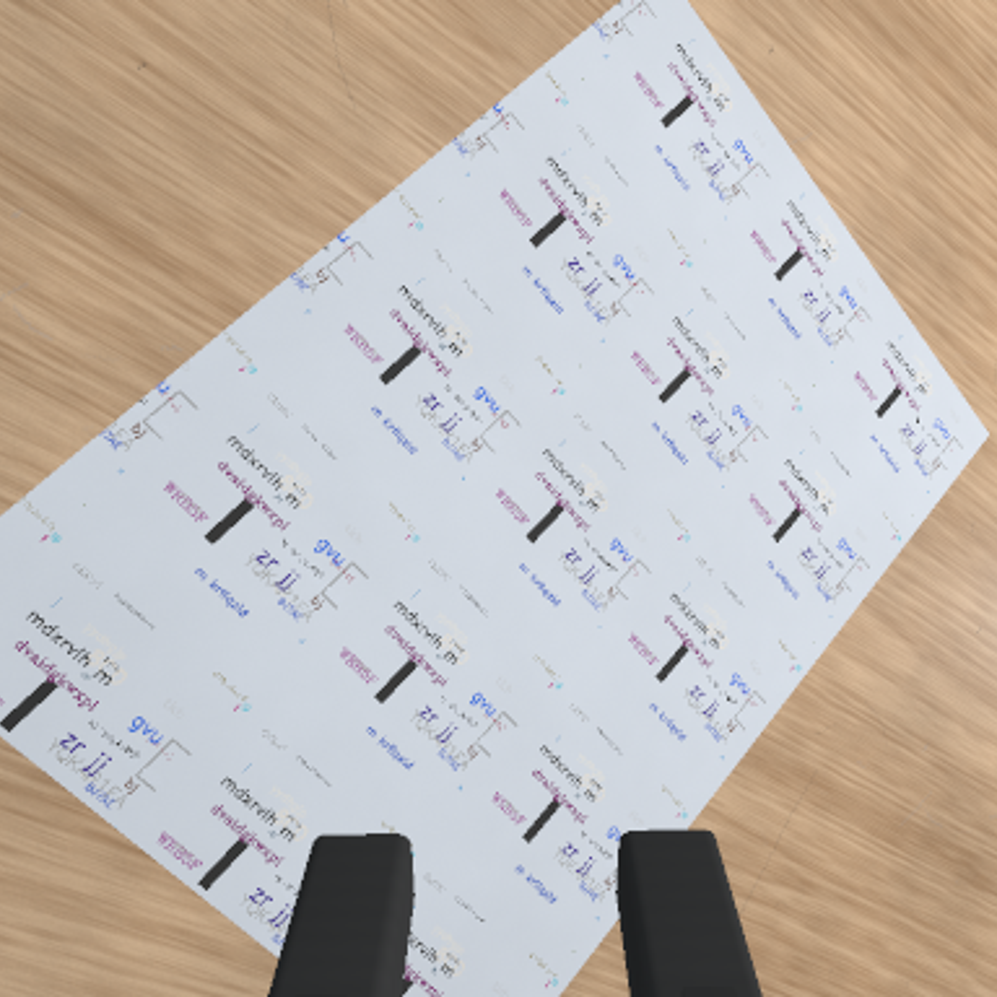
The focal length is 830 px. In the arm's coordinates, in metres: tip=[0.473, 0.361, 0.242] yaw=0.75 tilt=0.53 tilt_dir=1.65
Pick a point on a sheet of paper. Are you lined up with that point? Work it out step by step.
Sheet of paper: pixel (476, 520)
Going straight down, the gripper lands at: (320, 637)
Error right in the image ≈ 0.046 m
Error up in the image ≈ 0.033 m
Image right, in the arm's axes = (cos(yaw), sin(yaw)) = (cos(0.75), sin(0.75)) = (0.732, 0.682)
Image up, in the arm's axes = (-sin(yaw), cos(yaw)) = (-0.682, 0.732)
Move = error right × image right + error up × image up = 0.046 × (0.732, 0.682) + 0.033 × (-0.682, 0.732) = (0.011, 0.056) m
Goal = tip + move = (0.473, 0.361) + (0.011, 0.056) = (0.484, 0.417) m
Length of the move = √(0.011² + 0.056²) = 0.057 m
Lined up (within 0.02 m)? 0.057 ≥ 0.02, so no
